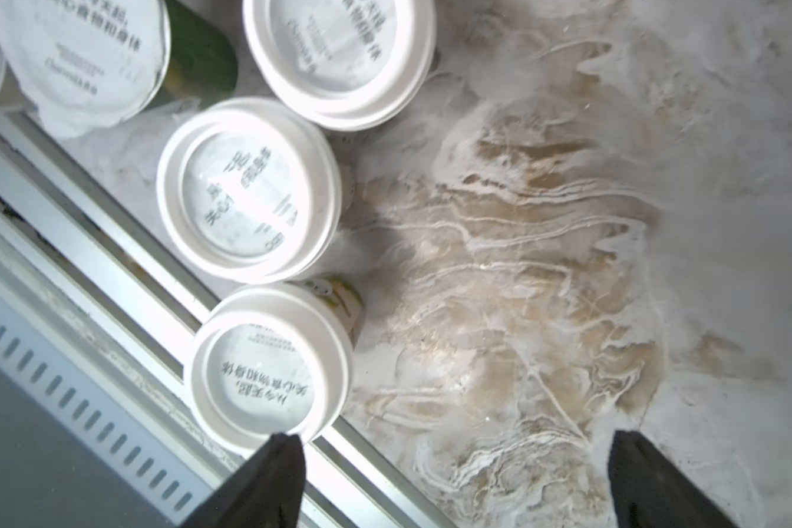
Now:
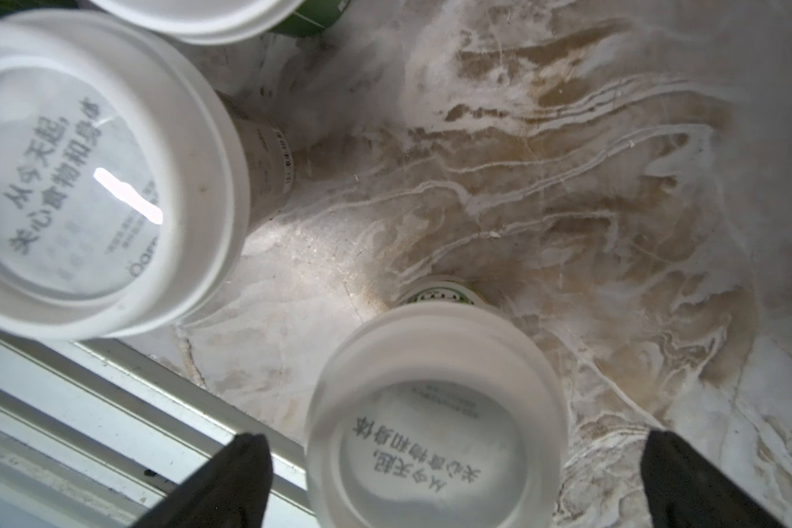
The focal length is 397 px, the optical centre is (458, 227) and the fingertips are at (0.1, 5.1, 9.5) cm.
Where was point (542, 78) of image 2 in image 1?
[533, 168]
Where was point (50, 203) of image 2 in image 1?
[229, 199]
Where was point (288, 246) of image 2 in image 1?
[339, 244]
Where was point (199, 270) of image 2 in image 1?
[304, 255]
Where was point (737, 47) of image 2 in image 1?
[670, 174]
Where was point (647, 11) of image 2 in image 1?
[611, 138]
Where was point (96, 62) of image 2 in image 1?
[282, 136]
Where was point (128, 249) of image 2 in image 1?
[266, 233]
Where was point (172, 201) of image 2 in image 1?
[306, 217]
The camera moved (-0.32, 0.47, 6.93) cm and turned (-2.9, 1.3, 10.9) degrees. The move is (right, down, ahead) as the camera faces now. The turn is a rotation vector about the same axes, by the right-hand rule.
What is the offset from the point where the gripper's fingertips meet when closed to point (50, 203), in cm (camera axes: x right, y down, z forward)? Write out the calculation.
Same point in image 1: (229, 199)
Lens distortion: small
With the camera's turn undone = (229, 199) rotated by (2.9, -1.3, -10.9) degrees = (213, 224)
Parallax in x = 213 - 50 = 163 px
Pixels from centre = 213 - 458 = -245 px
Depth = (focal length * move right - pixels from centre * move ahead) / parallax = (397 * (-0.32) - (-245) * 6.93) / 163 = (-127.04 - (-1697.85)) / 163 = 1570.81 / 163 = 9.6 cm
Right of the camera = (x - centre x) * depth / focal length = (50 - 458) * 9.6 / 397 = -9.9 cm
Down from the camera = (y - centre y) * depth / focal length = (203 - 227) * 9.6 / 397 = -0.6 cm
From the fingertips = (right, down, depth) - fingertips = (-9.9, -0.6, 9.6) - (0.1, 5.1, 9.5) = (-10.0, -5.7, 0.1) cm
If I closed now, would that point be between the fingertips? no
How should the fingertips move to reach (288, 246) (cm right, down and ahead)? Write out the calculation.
Same point in image 1: (339, 244)
Lens distortion: small
With the camera's turn undone = (339, 244) rotated by (2.9, -1.3, -10.9) degrees = (333, 247)
Parallax in x = 333 - 288 = 45 px
Pixels from centre = 333 - 458 = -125 px
Depth = (focal length * move right - pixels from centre * move ahead) / parallax = (397 * (-0.32) - (-125) * 6.93) / 45 = (-127.04 - (-866.25)) / 45 = 739.21 / 45 = 16.4 cm
Right of the camera = (x - centre x) * depth / focal length = (288 - 458) * 16.4 / 397 = -7.0 cm
Down from the camera = (y - centre y) * depth / focal length = (246 - 227) * 16.4 / 397 = 0.8 cm
From the fingertips = (right, down, depth) - fingertips = (-7.0, 0.8, 16.4) - (0.1, 5.1, 9.5) = (-7.1, -4.3, 6.9) cm
If I closed now, would that point be between the fingertips? no
